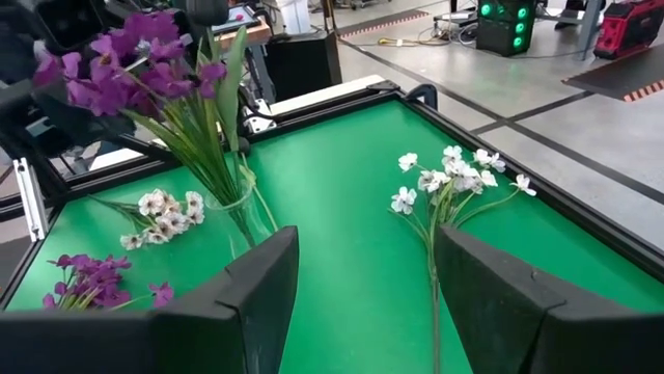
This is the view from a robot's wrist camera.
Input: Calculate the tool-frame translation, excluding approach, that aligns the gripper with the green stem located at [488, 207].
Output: Right 20.0 centimetres and down 13.0 centimetres
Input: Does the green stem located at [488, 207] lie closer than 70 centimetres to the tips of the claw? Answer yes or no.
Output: Yes
